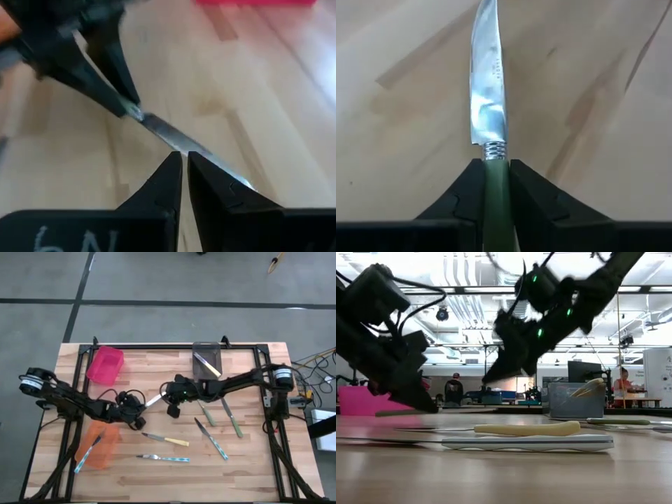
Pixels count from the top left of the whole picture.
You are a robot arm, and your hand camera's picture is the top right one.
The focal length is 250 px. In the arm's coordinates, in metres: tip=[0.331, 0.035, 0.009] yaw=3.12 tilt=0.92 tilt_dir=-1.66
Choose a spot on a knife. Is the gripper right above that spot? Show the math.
Knife: at (487, 132)
Going straight down, the gripper lands at: (497, 170)
Offset right in the picture ≈ -0.004 m
Offset up in the picture ≈ 0.016 m
Picture right, in the arm's axes = (cos(yaw), sin(yaw)) = (cos(3.12), sin(3.12)) = (-1.000, 0.022)
Picture up, in the arm's axes = (-sin(yaw), cos(yaw)) = (-0.022, -1.000)
Move = offset right * picture right + offset up * picture up = -0.004 * (-1.000, 0.022) + 0.016 * (-0.022, -1.000) = (0.004, -0.016) m
Goal = tip + move = (0.331, 0.035) + (0.004, -0.016) = (0.335, 0.019) m
Length of the move = sqrt(0.004^2 + (-0.016)^2) = 0.016 m
Lined up (within 0.02 m)? 0.016 < 0.02, so yes
